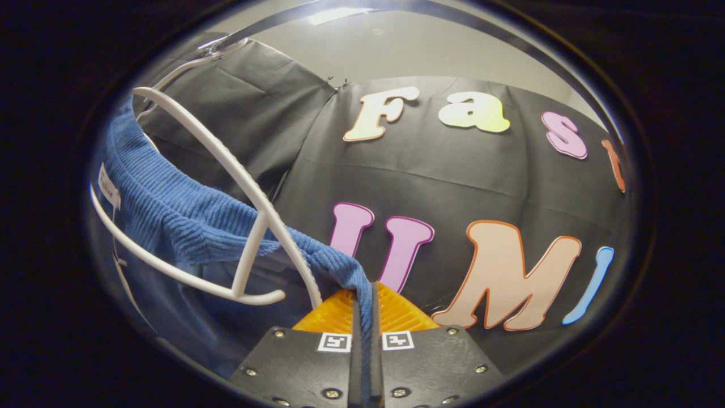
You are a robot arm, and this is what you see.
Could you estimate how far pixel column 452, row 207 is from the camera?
around 15.4 in
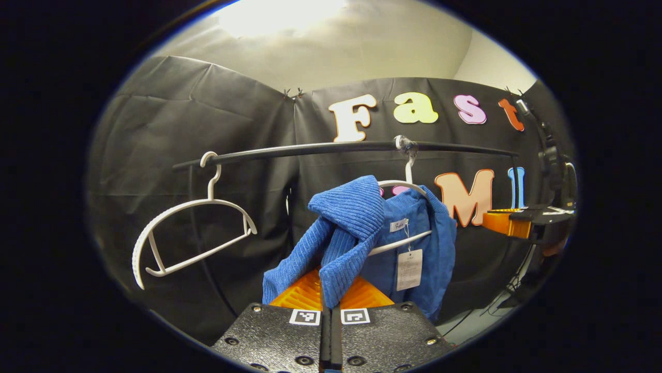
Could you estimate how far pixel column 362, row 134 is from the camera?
around 30.5 in
